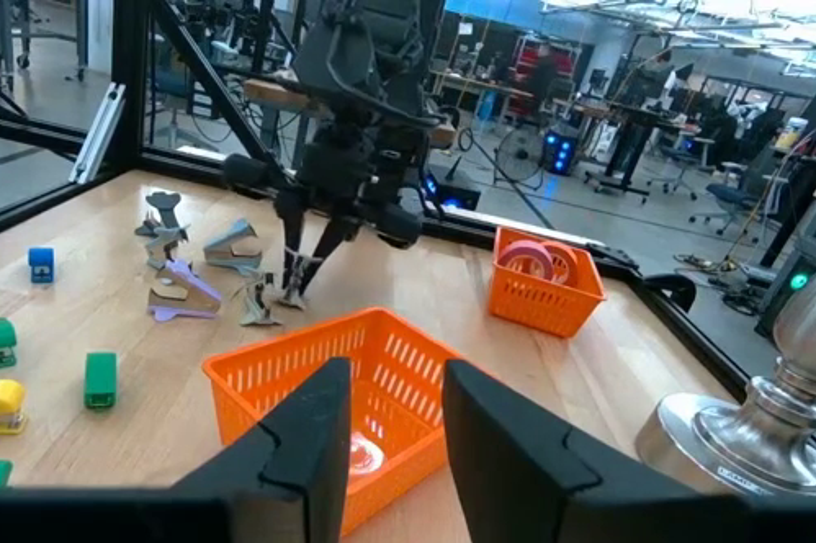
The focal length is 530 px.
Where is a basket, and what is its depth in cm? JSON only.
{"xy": [538, 303], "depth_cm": 52.6}
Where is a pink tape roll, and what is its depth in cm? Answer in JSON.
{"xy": [524, 255], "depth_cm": 58.5}
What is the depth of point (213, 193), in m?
0.708
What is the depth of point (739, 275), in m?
3.510
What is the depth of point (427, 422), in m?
0.359
